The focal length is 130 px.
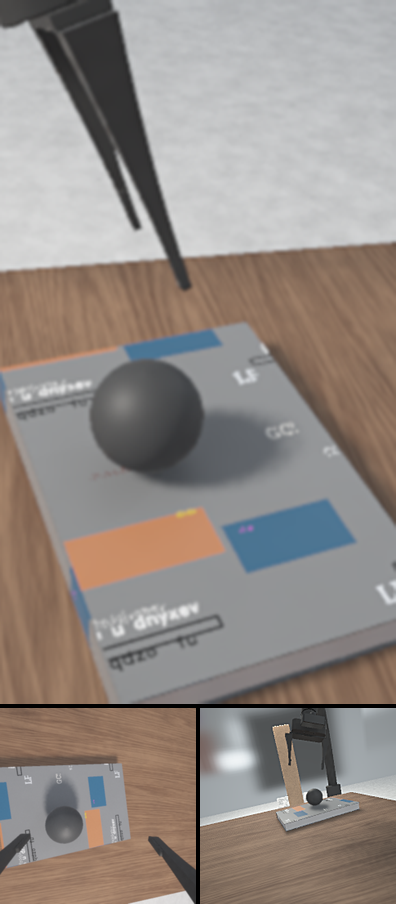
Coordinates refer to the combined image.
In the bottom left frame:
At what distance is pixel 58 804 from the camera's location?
0.224 metres

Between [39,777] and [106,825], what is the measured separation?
5.73 inches

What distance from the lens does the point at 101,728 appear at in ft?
0.910

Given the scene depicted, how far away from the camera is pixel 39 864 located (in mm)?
230

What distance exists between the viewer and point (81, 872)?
25.8 cm

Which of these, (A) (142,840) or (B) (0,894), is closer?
(B) (0,894)

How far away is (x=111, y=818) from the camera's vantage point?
260 mm

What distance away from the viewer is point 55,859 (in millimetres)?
240

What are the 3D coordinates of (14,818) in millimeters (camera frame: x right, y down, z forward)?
(-131, 19, 199)

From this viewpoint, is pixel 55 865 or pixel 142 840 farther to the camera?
pixel 142 840

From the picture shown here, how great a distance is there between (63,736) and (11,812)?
16.7 centimetres

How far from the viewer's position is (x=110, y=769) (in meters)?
0.261

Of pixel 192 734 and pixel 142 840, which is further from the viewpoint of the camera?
pixel 192 734

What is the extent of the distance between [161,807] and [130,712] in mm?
231

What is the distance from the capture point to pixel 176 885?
34.5cm

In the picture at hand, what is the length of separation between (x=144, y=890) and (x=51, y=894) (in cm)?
20.6

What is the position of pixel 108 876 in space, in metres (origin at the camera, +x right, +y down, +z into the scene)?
(0.020, 0.147, 0.278)
